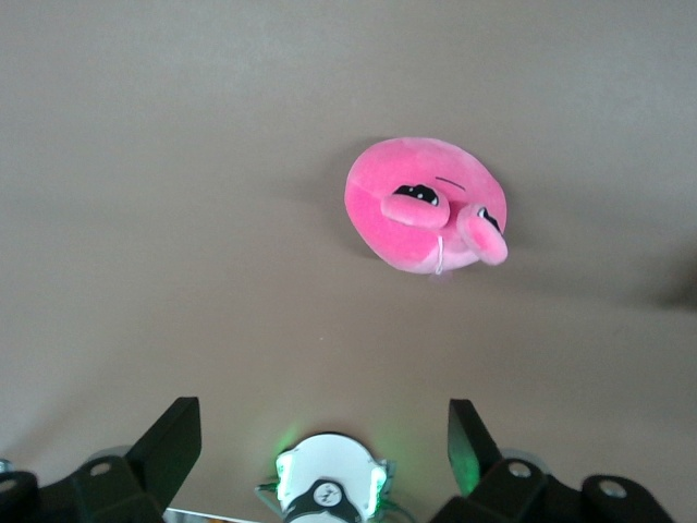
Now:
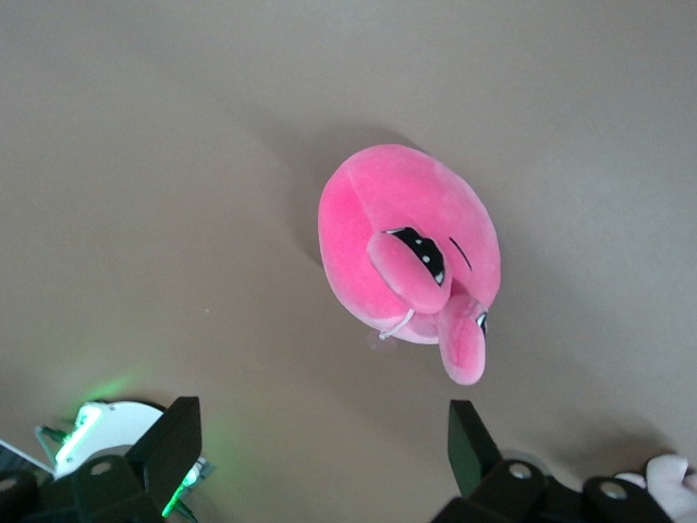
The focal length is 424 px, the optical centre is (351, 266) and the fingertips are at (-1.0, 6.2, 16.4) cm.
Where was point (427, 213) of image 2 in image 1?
[411, 171]
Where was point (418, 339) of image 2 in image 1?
[462, 258]
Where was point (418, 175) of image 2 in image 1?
[395, 153]
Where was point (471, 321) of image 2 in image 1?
[474, 217]
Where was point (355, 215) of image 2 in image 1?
[369, 202]
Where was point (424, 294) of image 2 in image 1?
[427, 215]
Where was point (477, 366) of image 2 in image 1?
[495, 241]
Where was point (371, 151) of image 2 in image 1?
[360, 158]
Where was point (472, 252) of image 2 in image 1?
[458, 178]
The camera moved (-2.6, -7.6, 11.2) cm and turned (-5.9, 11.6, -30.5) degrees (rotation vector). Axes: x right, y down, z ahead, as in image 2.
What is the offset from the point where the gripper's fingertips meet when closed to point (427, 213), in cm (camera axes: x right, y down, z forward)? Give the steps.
Match in image 1: (411, 171)
Lens distortion: small
Corrected for the turn = (411, 171) rotated by (5.9, -11.6, 30.5) degrees = (381, 150)
Shift in y = 150 − 213 = -63 px
Pixels from centre = 150 − 266 = -116 px
Depth = (focal length × move down − pixels from centre × move ahead) ÷ shift = (424 × (-7.6) − (-116) × 11.2) ÷ (-63) = (-3222.4 − (-1299.2)) ÷ (-63) = -1923.2 ÷ (-63) = 30.5 cm
Right of the camera = (x − centre x) × depth ÷ focal length = (427 − 351) × 30.5 ÷ 424 = 5.5 cm
Down from the camera = (y − centre y) × depth ÷ focal length = (213 − 266) × 30.5 ÷ 424 = -3.8 cm
From the fingertips = (right, down, depth) − fingertips = (5.5, -3.8, 30.5) − (-1.0, 6.2, 16.4) = (6.5, -10.0, 14.1) cm
Would the fingertips close on that exact spot? no
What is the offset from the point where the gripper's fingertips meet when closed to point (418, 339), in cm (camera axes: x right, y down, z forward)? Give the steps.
Match in image 1: (462, 258)
Lens distortion: small
Corrected for the turn = (462, 258) rotated by (5.9, -11.6, 30.5) degrees = (378, 251)
Shift in y = 251 − 339 = -88 px
Pixels from centre = 251 − 266 = -15 px
Depth = (focal length × move down − pixels from centre × move ahead) ÷ shift = (424 × (-7.6) − (-15) × 11.2) ÷ (-88) = (-3222.4 − (-168)) ÷ (-88) = -3054.4 ÷ (-88) = 34.7 cm
Right of the camera = (x − centre x) × depth ÷ focal length = (418 − 351) × 34.7 ÷ 424 = 5.5 cm
Down from the camera = (y − centre y) × depth ÷ focal length = (339 − 266) × 34.7 ÷ 424 = 6.0 cm
From the fingertips = (right, down, depth) − fingertips = (5.5, 6.0, 34.7) − (-1.0, 6.2, 16.4) = (6.5, -0.2, 18.3) cm
Would the fingertips close on that exact spot? no
